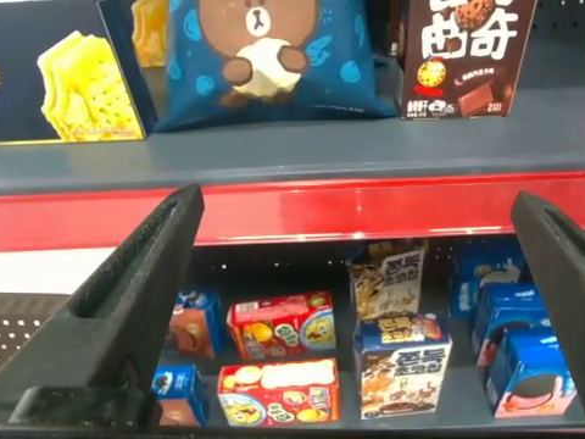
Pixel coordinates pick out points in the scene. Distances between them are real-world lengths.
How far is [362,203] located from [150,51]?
35.2 cm

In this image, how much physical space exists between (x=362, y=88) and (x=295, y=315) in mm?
376

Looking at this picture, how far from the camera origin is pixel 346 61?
0.300 metres

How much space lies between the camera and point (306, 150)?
1.014ft

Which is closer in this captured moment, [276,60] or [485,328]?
[276,60]

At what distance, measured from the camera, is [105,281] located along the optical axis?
0.287 feet

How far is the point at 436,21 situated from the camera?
286mm

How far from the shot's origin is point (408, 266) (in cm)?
59.0

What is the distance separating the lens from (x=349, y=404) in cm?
55.6

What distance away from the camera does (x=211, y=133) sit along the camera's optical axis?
0.346 metres

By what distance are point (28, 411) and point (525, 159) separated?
30.4 centimetres

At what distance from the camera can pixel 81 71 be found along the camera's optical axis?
0.313 meters

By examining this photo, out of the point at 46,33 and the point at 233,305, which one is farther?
the point at 233,305

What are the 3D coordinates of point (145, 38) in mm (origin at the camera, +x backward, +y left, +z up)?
(-482, 168, 208)

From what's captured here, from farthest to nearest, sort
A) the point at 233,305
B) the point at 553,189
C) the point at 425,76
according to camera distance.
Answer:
the point at 233,305 → the point at 425,76 → the point at 553,189

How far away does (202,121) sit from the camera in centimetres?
34.2

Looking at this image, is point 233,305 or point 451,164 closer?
point 451,164

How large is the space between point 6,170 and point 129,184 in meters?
0.110

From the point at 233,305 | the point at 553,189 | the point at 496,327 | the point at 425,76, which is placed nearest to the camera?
the point at 553,189

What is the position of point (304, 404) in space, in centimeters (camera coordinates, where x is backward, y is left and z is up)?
(-52.2, -1.5, -24.0)

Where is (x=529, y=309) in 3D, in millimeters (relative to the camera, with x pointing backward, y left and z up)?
(-512, -315, -119)

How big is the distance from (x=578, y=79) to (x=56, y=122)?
0.481m

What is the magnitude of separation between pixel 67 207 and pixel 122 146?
67 millimetres
